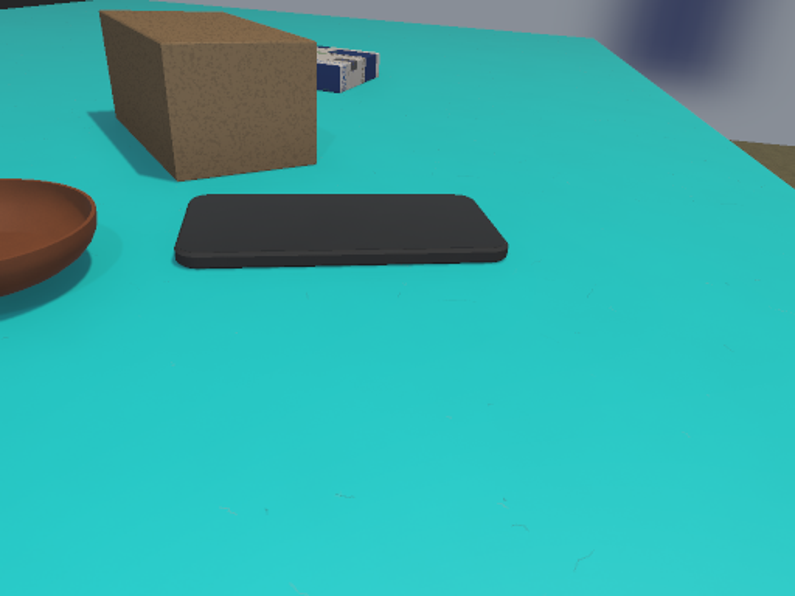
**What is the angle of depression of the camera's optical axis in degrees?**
30

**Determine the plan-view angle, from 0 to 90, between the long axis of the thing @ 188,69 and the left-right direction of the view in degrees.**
56

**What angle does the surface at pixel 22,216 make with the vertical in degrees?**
48

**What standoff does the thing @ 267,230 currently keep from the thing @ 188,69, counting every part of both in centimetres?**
4.5

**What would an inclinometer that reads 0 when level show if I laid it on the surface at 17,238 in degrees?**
2

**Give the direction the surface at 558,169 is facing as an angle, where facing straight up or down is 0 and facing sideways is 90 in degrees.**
0

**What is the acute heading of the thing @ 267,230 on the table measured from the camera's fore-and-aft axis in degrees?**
78

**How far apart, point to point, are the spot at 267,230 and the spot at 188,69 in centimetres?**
12.0

